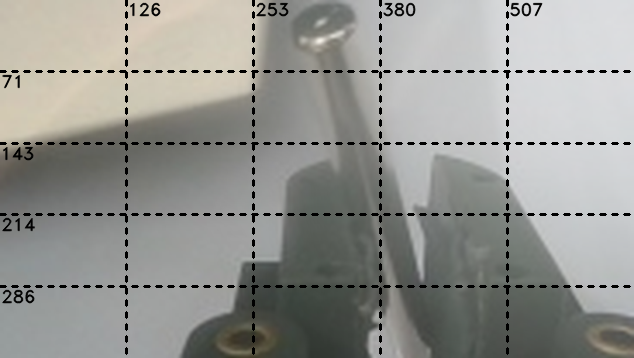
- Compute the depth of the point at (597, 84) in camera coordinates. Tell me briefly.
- 19.6cm, roughly.
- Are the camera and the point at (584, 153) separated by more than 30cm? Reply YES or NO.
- NO
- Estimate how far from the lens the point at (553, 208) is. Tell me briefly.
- About 17.7cm.
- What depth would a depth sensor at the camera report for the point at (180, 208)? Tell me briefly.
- Depth: 21.7cm.
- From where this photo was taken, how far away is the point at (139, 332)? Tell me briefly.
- Roughly 19.4cm from the viewpoint.
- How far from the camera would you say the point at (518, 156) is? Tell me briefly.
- 19.0cm from the camera.
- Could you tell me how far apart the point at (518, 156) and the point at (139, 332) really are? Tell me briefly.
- Close to 10.7cm.
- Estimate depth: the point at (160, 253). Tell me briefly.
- Roughly 20.9cm.
